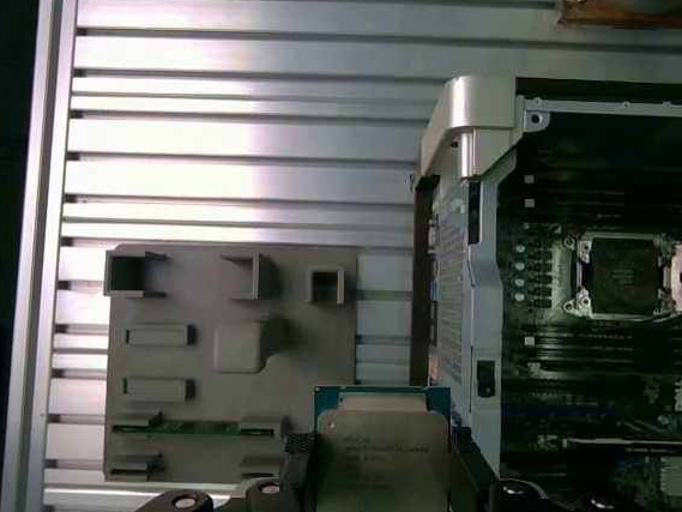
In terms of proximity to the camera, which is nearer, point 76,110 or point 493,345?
point 493,345

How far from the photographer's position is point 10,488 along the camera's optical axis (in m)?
0.42

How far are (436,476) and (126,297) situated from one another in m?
0.36

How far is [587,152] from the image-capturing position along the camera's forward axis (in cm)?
36.2

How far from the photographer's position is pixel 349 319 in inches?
16.58

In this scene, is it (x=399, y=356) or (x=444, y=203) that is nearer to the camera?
(x=444, y=203)

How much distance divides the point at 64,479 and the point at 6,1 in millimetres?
1478

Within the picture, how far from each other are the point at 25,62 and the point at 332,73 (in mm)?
1299

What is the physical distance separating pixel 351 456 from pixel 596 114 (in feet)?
0.76

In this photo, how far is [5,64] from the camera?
1346mm

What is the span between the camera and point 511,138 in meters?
0.26

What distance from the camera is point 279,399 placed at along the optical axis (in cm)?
41.6

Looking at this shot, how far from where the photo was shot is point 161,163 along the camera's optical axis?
1.462 feet

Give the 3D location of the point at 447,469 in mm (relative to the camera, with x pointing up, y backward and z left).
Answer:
(-68, -148, -34)

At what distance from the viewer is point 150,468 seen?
402mm

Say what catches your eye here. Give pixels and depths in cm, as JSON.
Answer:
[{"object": "cpu", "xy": [380, 465], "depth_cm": 14.9}, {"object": "grey plastic fixture", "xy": [230, 368], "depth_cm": 28.1}]

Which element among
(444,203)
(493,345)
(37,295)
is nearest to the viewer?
(493,345)

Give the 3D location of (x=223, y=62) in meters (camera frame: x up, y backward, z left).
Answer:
(0.181, -0.451, 0.110)
